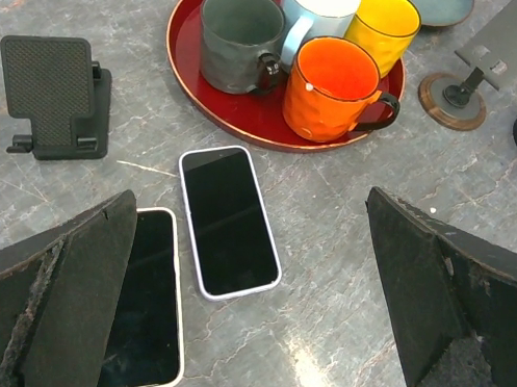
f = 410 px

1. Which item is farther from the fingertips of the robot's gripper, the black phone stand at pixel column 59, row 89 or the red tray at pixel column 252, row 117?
red tray
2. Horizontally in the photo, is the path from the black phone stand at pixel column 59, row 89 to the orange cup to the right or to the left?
right
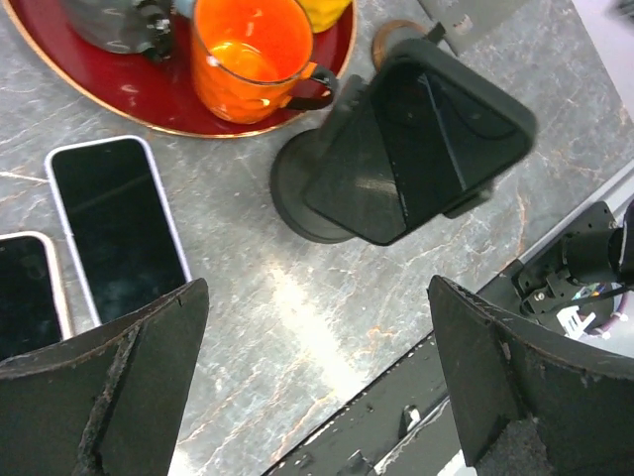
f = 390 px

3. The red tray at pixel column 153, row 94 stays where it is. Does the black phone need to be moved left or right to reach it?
left
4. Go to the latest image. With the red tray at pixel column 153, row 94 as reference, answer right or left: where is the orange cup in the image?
right
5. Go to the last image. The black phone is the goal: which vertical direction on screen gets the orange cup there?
down
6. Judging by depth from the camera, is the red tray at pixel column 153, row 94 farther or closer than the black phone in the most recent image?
farther
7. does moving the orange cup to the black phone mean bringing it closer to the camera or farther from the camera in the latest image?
closer
